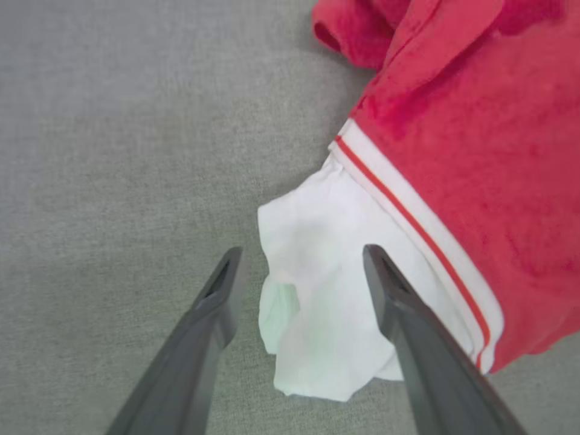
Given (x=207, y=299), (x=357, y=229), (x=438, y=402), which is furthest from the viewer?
(x=357, y=229)

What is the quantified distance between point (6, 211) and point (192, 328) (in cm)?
17.4

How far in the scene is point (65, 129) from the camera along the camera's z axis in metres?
0.183

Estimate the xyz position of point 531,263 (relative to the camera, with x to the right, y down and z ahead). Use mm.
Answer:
(133, 26, 154)

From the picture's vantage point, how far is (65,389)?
0.156 metres

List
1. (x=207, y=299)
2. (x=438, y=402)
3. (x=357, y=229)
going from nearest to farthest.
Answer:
1. (x=438, y=402)
2. (x=207, y=299)
3. (x=357, y=229)

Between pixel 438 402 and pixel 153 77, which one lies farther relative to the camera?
pixel 153 77

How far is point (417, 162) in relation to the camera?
163 mm

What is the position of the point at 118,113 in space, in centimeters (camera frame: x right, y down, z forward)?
(-10.6, -6.4, 18.6)

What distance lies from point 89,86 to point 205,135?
83 mm

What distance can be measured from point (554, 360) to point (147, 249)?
0.843ft

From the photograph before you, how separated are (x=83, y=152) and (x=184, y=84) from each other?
0.240ft

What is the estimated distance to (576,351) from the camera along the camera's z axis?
175 mm

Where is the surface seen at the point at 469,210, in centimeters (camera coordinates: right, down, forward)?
(9.9, -0.4, 15.8)

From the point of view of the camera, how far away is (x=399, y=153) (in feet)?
0.539

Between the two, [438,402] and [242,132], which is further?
[242,132]

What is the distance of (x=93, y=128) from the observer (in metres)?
0.183

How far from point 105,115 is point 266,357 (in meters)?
0.174

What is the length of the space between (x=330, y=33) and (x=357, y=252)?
14.2 cm

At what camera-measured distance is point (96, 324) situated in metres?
0.161

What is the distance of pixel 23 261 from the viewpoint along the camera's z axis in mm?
167

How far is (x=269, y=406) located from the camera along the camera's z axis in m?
0.160
